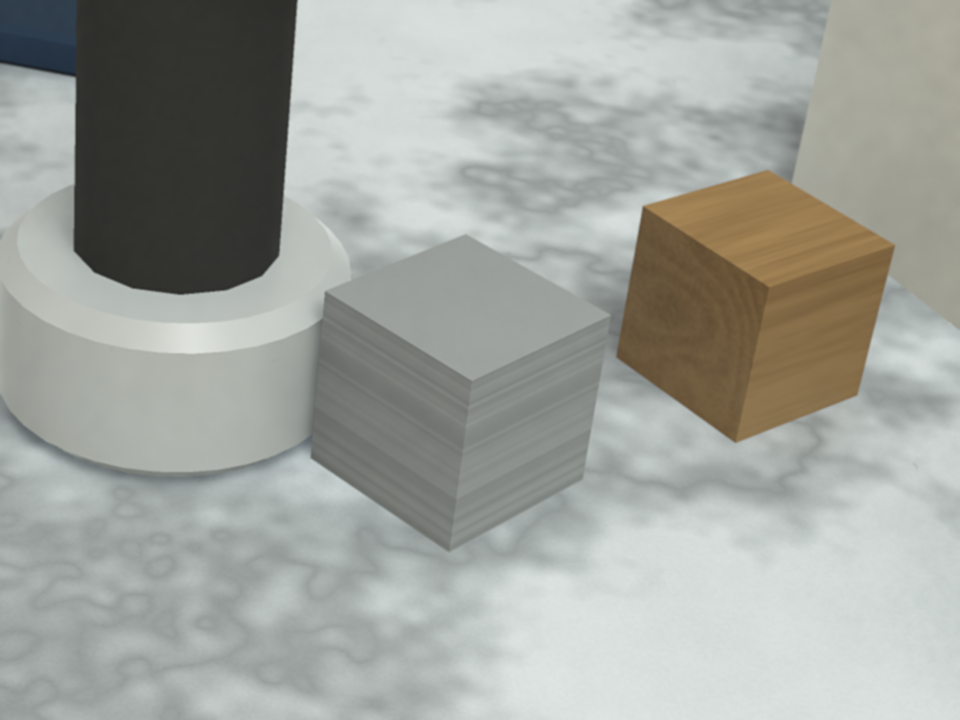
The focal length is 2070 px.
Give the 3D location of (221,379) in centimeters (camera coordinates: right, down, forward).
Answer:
(-4.8, 0.4, 38.9)

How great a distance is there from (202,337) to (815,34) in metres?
0.308

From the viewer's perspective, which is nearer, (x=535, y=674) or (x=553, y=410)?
(x=535, y=674)

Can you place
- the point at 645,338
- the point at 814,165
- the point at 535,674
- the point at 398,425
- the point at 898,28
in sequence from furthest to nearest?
the point at 814,165
the point at 898,28
the point at 645,338
the point at 398,425
the point at 535,674

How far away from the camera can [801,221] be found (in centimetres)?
44.2

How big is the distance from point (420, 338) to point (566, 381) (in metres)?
0.032

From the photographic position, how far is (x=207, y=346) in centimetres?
38.5

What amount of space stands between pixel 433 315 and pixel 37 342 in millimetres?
75

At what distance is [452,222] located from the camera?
0.504m

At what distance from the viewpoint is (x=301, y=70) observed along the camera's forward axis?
56.9cm

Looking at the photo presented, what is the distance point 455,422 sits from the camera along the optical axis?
379 mm

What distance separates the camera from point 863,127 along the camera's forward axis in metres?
0.505

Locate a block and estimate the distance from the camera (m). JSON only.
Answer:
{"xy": [456, 388], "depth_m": 0.376}

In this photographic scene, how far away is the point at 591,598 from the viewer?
38.6 cm

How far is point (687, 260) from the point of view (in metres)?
0.433

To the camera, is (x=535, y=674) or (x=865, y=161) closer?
(x=535, y=674)

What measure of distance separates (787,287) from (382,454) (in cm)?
9.0

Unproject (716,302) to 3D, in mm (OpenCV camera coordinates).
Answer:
(49, -12, 429)
